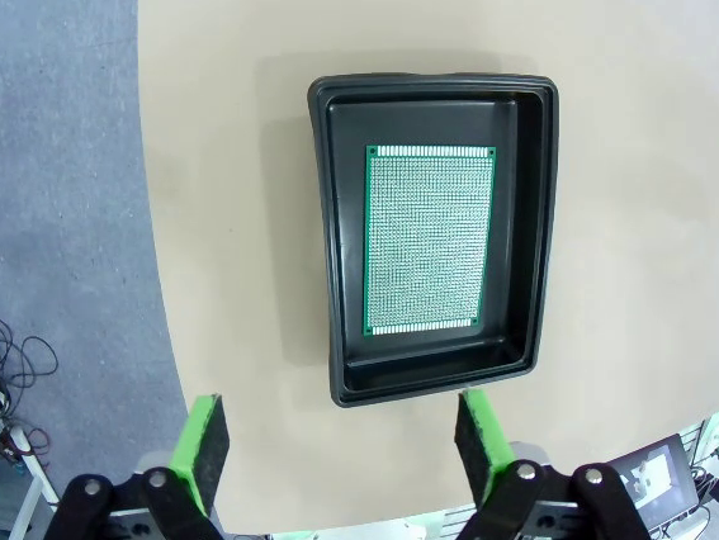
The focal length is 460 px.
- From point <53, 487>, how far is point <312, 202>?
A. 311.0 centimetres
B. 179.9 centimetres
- B. 179.9 centimetres
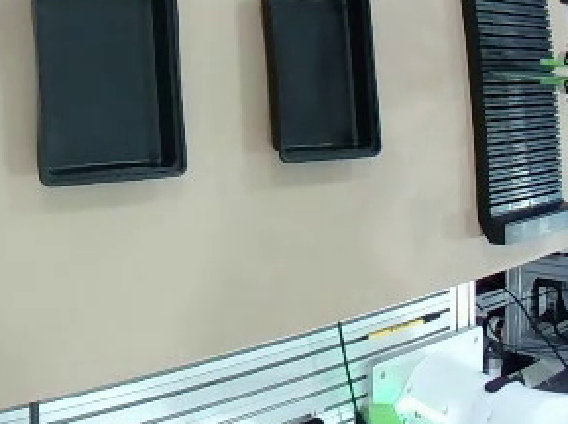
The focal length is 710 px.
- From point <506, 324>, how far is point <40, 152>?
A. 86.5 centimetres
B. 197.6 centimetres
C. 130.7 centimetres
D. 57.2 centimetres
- B. 197.6 centimetres
